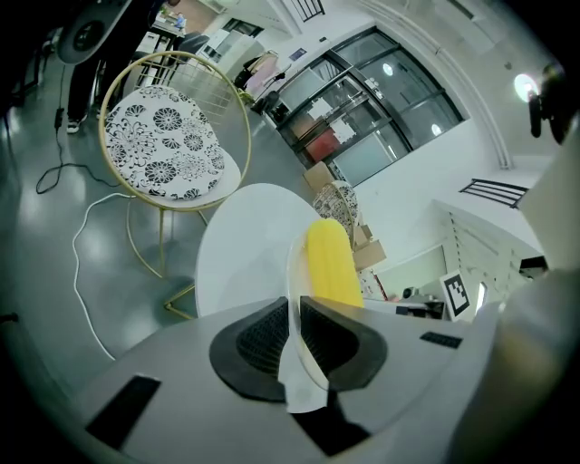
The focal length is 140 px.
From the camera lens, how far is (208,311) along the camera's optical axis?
0.112 m

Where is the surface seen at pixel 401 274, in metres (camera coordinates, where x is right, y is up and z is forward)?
(3.048, -1.200, 3.138)

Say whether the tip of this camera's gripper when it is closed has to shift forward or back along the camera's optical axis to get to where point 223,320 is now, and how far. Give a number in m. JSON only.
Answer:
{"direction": "back", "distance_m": 0.042}

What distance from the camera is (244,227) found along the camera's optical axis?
20.2 centimetres

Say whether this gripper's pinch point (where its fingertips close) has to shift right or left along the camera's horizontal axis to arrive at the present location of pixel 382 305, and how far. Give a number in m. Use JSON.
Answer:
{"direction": "right", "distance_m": 0.100}

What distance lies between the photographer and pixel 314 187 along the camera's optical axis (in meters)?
2.983

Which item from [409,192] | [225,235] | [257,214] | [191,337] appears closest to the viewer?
[191,337]

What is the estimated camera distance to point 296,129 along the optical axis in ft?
10.307

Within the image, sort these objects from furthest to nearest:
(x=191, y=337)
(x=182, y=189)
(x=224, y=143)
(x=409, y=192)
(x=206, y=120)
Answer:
1. (x=409, y=192)
2. (x=224, y=143)
3. (x=206, y=120)
4. (x=182, y=189)
5. (x=191, y=337)

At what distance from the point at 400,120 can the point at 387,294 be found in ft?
15.594

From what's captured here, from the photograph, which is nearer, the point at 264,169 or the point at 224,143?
the point at 224,143

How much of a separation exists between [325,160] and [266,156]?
1708 mm

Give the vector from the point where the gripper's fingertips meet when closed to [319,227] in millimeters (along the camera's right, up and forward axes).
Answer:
(23, 57, 41)

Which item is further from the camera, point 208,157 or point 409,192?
point 409,192

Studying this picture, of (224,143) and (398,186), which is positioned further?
(398,186)

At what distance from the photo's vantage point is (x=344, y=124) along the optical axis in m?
2.756

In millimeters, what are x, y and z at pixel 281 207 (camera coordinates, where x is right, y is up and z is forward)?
(-23, 56, 311)

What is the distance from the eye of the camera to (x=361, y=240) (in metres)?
2.343

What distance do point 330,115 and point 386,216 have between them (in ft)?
9.409

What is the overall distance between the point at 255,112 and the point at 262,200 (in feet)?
13.093

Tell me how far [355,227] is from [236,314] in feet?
2.471

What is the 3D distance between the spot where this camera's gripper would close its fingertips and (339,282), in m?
0.046

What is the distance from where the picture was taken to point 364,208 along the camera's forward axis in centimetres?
307.2

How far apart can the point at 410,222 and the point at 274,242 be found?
3.859m

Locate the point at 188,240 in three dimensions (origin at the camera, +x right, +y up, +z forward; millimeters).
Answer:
(-577, -53, 667)

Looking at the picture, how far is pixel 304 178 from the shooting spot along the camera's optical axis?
2.999 meters

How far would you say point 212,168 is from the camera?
42.4cm
